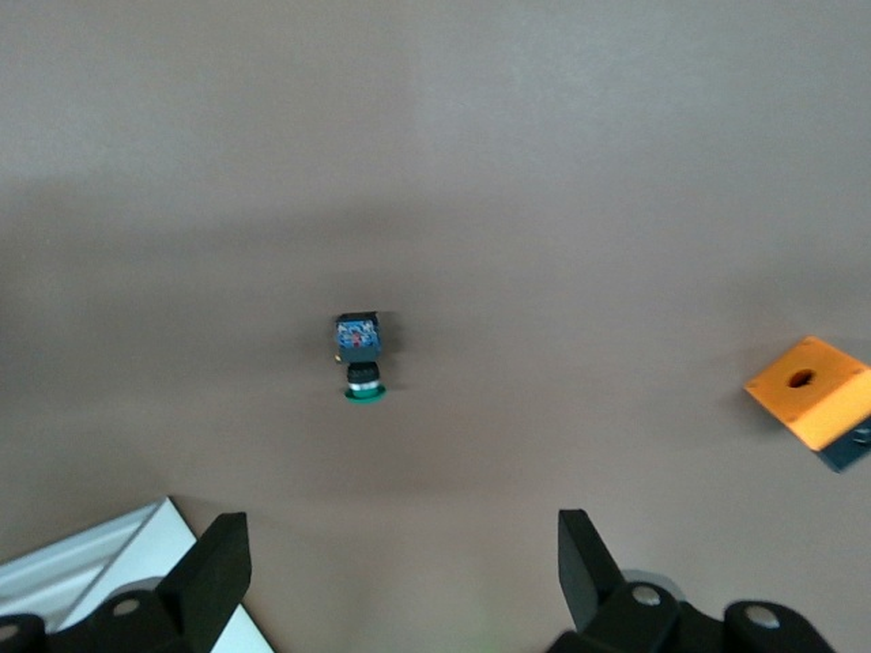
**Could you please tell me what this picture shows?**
It shows a plain grey-beige surface with a few objects on it, seen between the black fingers of a gripper.

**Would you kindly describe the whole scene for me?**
A small dark item with a blue patterned face and a green end lies near the middle of a smooth grey-beige surface. An orange block with a hole and a dark part attached sits at the right edge, and a white object with ridges is at the lower left. Two black gripper fingers reach in from the bottom of the view.

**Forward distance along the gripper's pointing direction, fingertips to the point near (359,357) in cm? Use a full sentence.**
Moving straight along its axis, the tool tip reaches the level of the point near (359,357) after 29.7cm.

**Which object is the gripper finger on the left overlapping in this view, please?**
The left gripper finger is in front of the white, ridged object.

